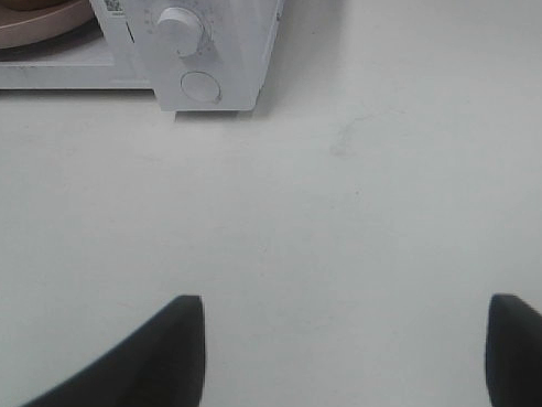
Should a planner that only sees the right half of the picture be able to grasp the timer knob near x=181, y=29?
no
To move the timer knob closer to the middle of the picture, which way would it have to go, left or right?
right
